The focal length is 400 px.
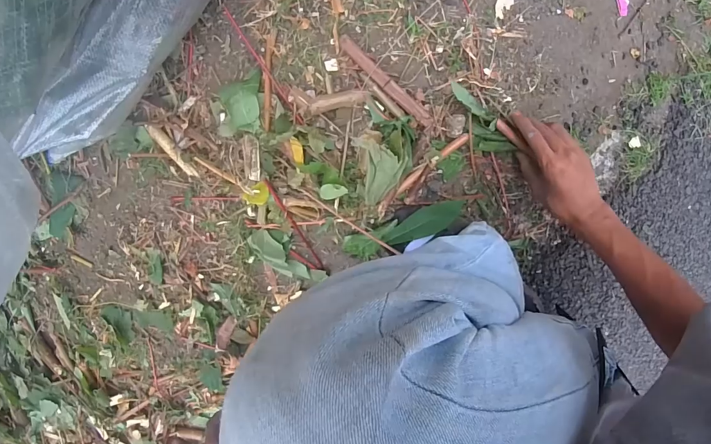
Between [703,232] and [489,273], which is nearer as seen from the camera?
[489,273]

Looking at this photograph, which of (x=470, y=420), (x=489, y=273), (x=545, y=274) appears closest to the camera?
(x=470, y=420)

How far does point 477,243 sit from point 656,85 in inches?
14.17

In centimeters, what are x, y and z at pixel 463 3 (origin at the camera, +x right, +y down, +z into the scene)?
(12.5, -26.8, 41.8)

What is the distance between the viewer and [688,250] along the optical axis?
0.496 metres

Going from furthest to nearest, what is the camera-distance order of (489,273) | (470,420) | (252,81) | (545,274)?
(545,274) → (252,81) → (489,273) → (470,420)

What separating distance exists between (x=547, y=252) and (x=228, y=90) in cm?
49.4

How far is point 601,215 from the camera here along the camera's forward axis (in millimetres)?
392

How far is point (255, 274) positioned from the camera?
57.7cm

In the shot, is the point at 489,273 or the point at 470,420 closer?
the point at 470,420

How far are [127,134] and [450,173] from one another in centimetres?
45.3

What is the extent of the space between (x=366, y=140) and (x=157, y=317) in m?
0.461

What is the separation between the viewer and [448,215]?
48.9 cm

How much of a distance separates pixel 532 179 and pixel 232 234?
0.409m

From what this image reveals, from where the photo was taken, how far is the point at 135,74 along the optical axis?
1.152 ft

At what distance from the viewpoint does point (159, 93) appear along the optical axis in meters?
0.472

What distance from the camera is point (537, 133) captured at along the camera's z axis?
41.2 centimetres

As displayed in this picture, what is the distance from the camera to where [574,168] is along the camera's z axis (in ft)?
1.288

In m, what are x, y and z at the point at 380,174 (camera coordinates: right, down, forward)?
(0.029, -0.055, 0.458)

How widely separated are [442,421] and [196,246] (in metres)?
0.516

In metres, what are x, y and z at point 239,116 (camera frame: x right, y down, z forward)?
(-0.145, -0.127, 0.461)

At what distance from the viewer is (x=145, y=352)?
0.653m
